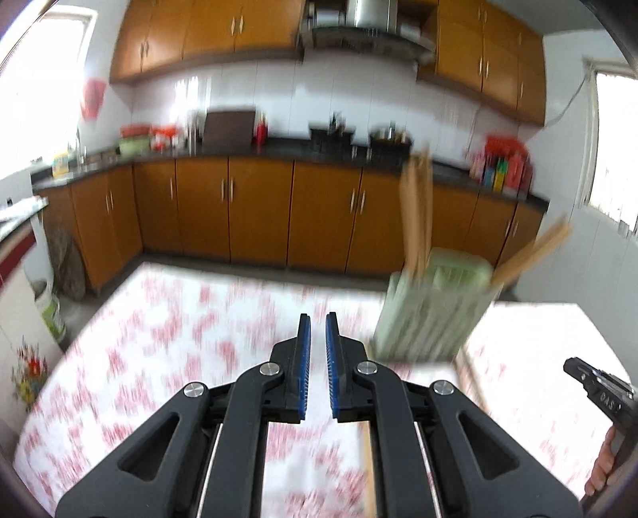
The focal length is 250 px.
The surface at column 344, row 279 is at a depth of one hundred fifty-nine centimetres.
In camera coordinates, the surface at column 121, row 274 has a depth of one hundred twenty-six centimetres.
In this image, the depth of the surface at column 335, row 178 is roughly one hundred twenty-eight centimetres.
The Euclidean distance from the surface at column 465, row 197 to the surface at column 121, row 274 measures two hundred twenty-eight centimetres.
